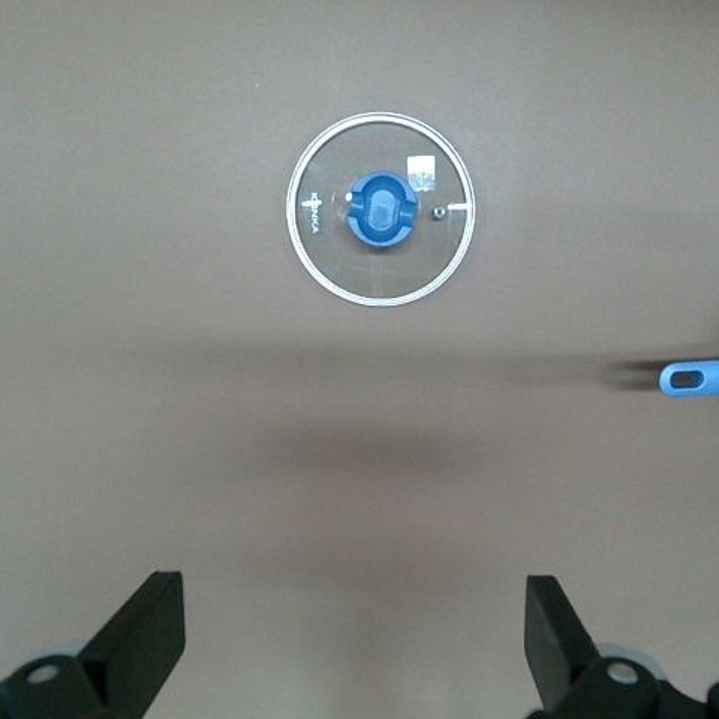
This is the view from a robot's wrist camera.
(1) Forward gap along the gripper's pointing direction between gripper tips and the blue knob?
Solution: That'd be 13.3 inches.
